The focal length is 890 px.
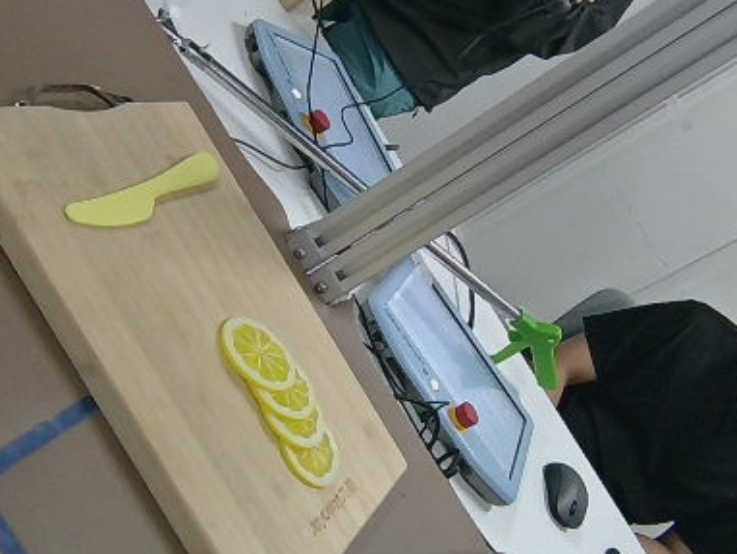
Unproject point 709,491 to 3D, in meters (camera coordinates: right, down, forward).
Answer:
(0.631, 0.397, 1.633)

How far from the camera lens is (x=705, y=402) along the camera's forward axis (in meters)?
1.629

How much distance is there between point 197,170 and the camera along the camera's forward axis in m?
0.634

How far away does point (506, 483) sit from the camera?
105.0 centimetres

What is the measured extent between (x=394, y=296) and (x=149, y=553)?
0.637 m

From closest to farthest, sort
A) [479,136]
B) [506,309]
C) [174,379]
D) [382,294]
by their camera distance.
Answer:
[174,379]
[479,136]
[382,294]
[506,309]

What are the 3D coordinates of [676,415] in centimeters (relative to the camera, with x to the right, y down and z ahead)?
(57.1, 25.8, 163.8)

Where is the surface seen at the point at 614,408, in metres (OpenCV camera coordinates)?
(0.468, 0.250, 1.682)

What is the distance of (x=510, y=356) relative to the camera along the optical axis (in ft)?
4.200

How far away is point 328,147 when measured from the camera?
1100 millimetres

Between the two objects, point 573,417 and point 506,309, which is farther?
point 573,417

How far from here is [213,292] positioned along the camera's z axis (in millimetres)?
586

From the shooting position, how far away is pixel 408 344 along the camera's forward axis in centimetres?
102.3

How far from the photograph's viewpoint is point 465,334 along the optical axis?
1.188 metres

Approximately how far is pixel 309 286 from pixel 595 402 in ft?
3.664

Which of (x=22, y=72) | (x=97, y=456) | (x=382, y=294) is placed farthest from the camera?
(x=382, y=294)

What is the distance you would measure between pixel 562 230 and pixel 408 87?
1.051 meters

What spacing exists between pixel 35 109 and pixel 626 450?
1397mm

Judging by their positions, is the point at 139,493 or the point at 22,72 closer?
the point at 139,493

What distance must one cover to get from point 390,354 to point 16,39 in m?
0.545

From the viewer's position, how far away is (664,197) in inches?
97.98

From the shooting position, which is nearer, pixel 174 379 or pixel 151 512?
pixel 151 512

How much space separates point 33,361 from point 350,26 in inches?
52.31
